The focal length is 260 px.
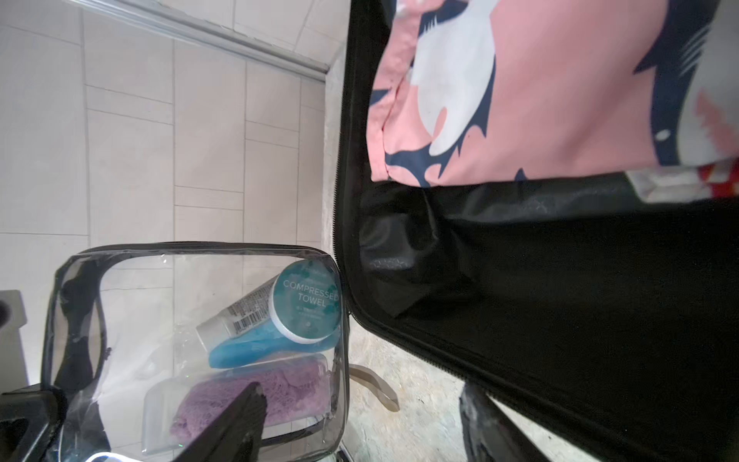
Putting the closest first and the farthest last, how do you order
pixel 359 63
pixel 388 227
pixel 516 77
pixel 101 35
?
pixel 516 77, pixel 388 227, pixel 359 63, pixel 101 35

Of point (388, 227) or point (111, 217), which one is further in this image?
point (111, 217)

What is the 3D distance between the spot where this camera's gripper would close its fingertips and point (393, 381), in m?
0.297

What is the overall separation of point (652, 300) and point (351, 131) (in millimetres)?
217

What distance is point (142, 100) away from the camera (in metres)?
0.525

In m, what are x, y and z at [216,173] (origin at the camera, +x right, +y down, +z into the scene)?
(-0.320, -0.159, 0.591)

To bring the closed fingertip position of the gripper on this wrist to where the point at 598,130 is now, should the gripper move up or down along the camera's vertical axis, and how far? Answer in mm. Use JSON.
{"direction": "up", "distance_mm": 97}

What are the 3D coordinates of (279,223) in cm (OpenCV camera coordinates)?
(-19.7, -5.8, 66.1)

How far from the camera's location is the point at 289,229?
67.4 centimetres

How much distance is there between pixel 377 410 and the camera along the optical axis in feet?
1.300

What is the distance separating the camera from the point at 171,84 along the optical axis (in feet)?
1.776

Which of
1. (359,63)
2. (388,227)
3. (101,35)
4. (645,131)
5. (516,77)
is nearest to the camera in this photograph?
(645,131)

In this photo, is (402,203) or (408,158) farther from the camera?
(402,203)

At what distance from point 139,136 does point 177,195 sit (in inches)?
4.91

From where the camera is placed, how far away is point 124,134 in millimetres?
517

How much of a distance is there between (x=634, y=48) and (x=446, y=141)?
81mm

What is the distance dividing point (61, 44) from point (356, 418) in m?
0.819

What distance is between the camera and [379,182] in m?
0.227

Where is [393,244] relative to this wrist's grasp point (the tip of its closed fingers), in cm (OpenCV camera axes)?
(3.2, -5.3, 12.2)

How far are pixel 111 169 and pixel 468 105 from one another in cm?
66.4

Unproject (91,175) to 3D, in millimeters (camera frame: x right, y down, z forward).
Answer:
(-511, -133, 501)

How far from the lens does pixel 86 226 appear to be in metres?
0.503

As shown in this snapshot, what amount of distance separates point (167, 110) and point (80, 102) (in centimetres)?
13.4

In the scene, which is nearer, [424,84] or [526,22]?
[526,22]

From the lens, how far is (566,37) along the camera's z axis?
0.344 ft

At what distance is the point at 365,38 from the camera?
25.2 cm

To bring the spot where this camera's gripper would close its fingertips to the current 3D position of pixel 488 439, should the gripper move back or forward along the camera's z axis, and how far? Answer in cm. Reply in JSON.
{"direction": "back", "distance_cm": 2.3}
